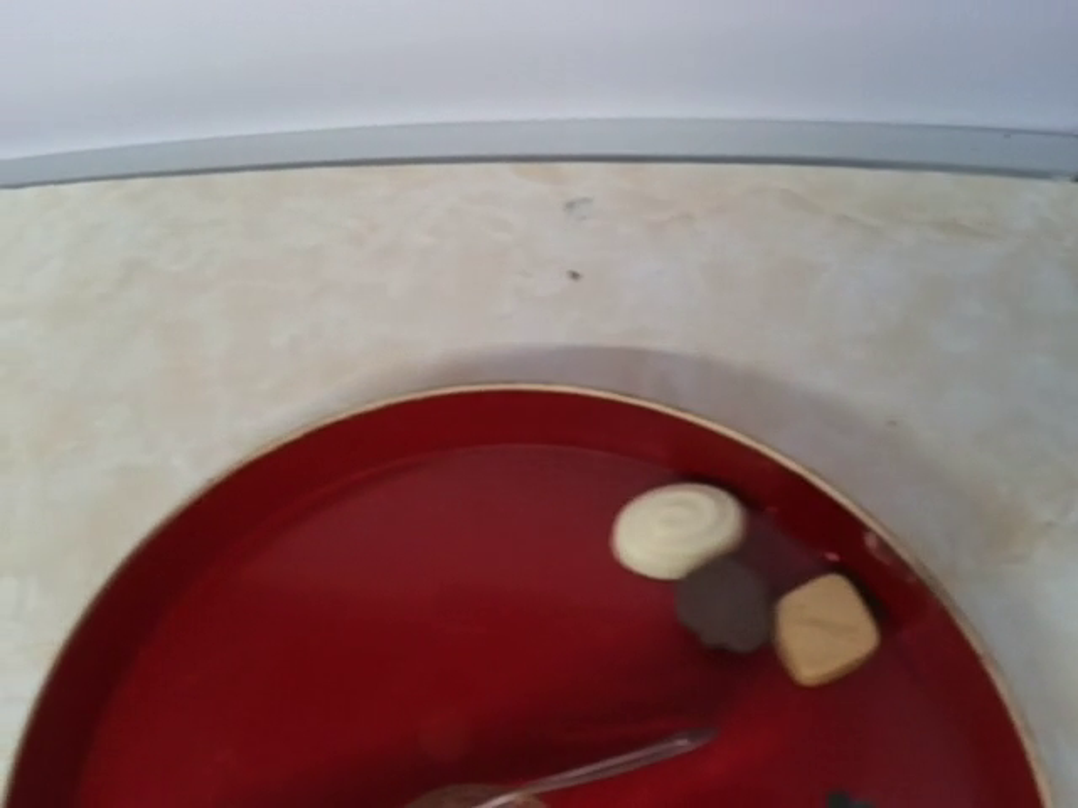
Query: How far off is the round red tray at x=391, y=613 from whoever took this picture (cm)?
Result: Close to 26.1 cm.
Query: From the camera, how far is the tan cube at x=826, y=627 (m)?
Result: Depth: 0.222 m.
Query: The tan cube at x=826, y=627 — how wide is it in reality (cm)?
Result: Around 2.7 cm across.
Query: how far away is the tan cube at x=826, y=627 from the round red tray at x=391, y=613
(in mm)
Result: Close to 129 mm.
